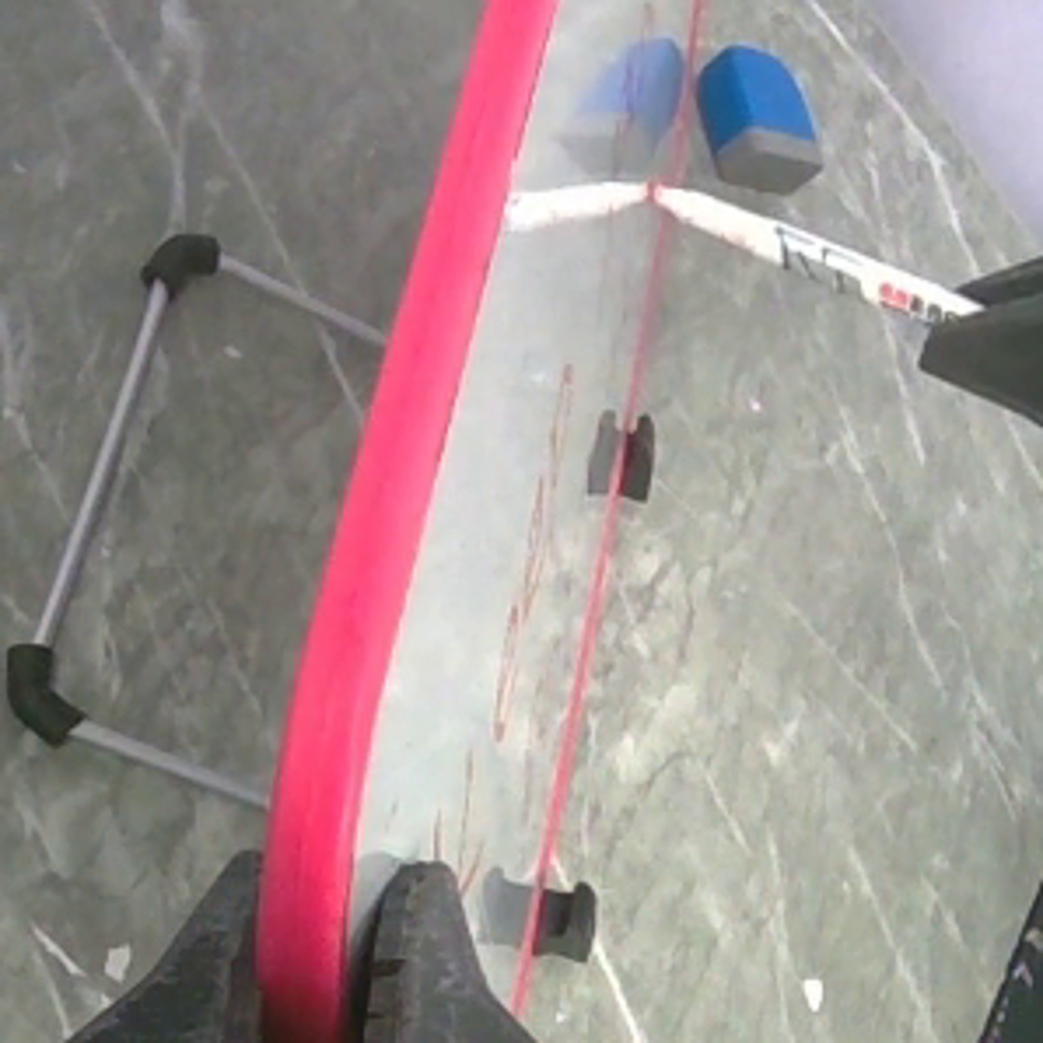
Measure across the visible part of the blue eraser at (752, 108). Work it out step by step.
Physical size ~ 6.0 cm
Endpoints: (731, 46), (781, 195)
Apparent size = sqrt((781 - 731)**2 + (195 - 46)**2) = 157 px
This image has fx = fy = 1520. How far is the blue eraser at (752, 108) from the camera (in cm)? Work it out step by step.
Distance = focal length * physical size / apparent size = 1520 * 6.0 / 157 = 58.1 cm
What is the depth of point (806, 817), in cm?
51.6
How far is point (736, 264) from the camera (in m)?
0.582
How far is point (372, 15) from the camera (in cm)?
50.1
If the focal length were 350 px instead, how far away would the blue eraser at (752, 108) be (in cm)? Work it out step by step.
Distance = focal length * physical size / apparent size = 350 * 6.0 / 157 = 13.4 cm
